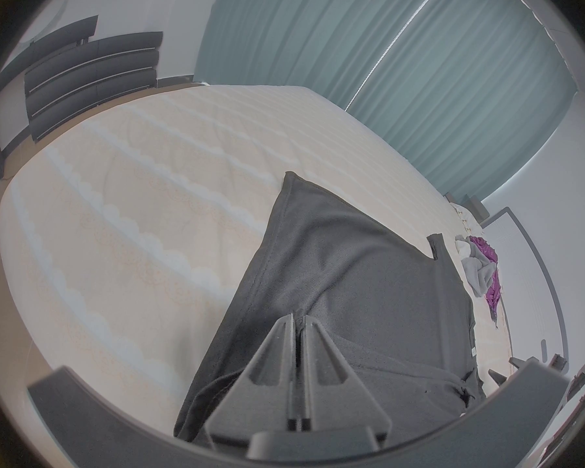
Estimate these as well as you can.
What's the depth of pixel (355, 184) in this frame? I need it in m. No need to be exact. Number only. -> 0.33
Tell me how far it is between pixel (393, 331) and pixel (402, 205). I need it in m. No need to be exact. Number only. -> 0.36
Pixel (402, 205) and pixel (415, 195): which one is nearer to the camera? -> pixel (402, 205)
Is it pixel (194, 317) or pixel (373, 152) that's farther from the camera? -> pixel (373, 152)
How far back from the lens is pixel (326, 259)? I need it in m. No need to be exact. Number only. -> 0.18
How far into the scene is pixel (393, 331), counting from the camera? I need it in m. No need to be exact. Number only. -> 0.17
